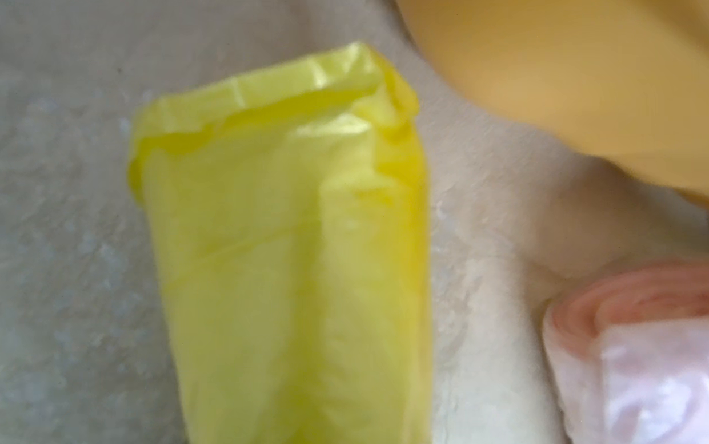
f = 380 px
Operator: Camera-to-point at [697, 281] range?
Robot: approximately 10.4cm
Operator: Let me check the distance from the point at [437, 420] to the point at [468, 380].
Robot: approximately 1.3cm
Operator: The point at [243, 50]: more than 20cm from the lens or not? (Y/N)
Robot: N
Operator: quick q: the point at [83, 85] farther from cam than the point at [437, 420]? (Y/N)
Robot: N
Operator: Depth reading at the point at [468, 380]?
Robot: approximately 10.9cm
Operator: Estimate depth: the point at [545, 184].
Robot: approximately 11.3cm
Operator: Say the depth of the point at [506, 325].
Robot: approximately 11.1cm
